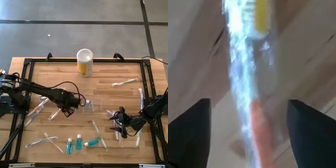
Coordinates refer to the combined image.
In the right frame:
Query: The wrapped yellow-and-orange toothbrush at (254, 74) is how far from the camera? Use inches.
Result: I'd estimate 5in.
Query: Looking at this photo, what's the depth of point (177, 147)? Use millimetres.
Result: The depth is 65mm.
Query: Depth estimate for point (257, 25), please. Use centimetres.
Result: About 12cm.
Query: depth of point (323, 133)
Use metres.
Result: 0.08m or so.
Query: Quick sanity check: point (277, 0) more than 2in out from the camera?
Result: yep
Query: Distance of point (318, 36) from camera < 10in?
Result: yep
